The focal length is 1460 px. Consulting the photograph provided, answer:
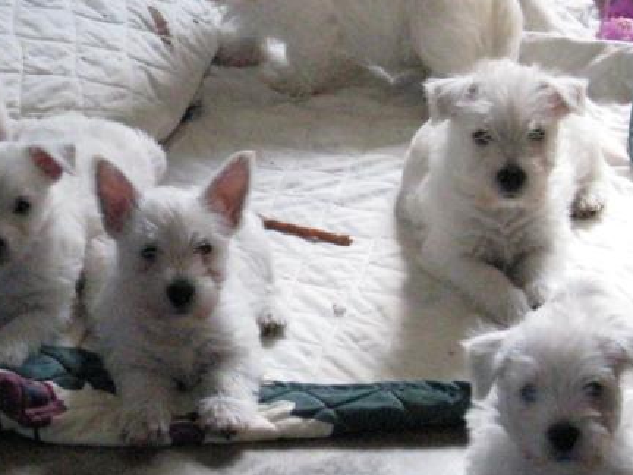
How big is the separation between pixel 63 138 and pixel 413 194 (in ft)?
3.95

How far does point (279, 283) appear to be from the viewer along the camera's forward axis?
4.70 metres

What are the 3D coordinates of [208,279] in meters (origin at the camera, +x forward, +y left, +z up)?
(3.99, 0.29, -0.11)

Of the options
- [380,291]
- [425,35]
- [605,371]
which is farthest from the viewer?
[425,35]

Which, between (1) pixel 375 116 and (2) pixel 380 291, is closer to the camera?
(2) pixel 380 291

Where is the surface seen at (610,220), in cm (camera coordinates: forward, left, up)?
(507, -100, 6)

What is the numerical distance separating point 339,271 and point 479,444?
4.89 feet

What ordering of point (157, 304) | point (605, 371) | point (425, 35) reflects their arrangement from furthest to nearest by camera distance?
point (425, 35), point (157, 304), point (605, 371)

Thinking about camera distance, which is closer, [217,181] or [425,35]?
[217,181]

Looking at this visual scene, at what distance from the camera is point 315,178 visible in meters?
5.28

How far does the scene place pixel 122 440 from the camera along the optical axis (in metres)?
3.99

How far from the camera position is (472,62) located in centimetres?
561

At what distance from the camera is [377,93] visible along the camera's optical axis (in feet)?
19.4

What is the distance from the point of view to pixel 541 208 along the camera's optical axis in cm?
459

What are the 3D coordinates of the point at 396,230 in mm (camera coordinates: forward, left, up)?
(5018, -271, 23)

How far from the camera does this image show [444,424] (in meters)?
4.14

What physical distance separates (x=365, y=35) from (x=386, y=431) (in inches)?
83.2

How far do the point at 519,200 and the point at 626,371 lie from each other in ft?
4.26

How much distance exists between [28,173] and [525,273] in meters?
1.58

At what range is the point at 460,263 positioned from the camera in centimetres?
463

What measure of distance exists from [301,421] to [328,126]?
181cm

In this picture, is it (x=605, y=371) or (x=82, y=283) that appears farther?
(x=82, y=283)

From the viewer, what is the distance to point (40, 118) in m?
5.20
